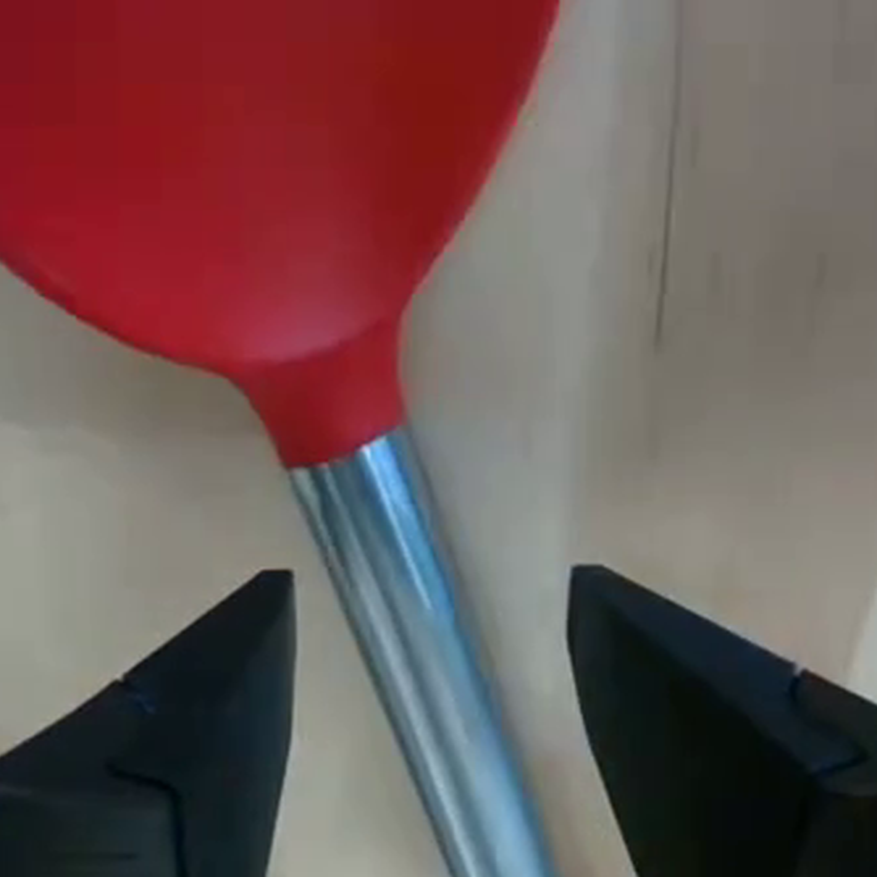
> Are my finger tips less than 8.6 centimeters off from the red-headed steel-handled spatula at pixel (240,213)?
yes
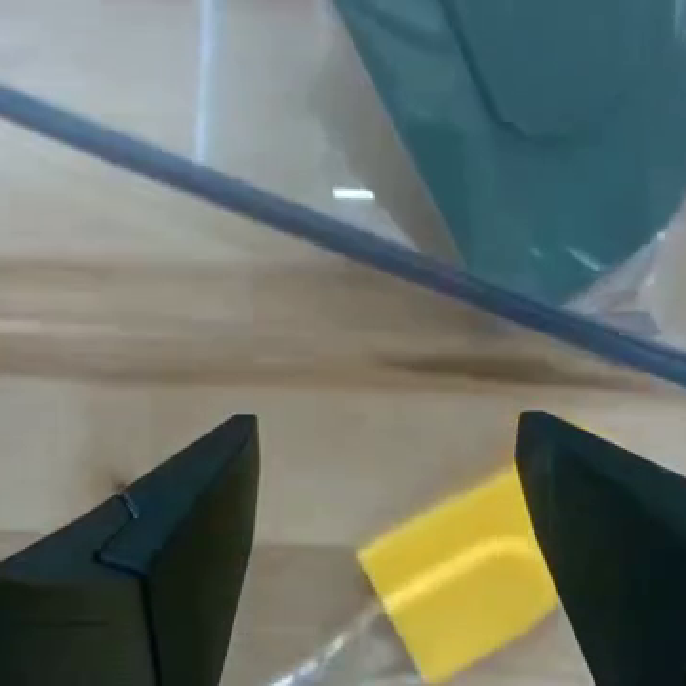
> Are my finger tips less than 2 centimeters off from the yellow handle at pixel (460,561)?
no
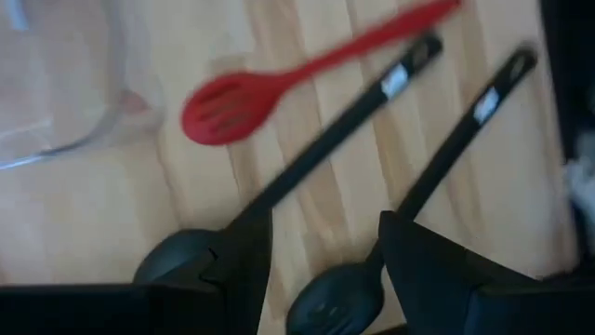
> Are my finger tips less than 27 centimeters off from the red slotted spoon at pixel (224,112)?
yes
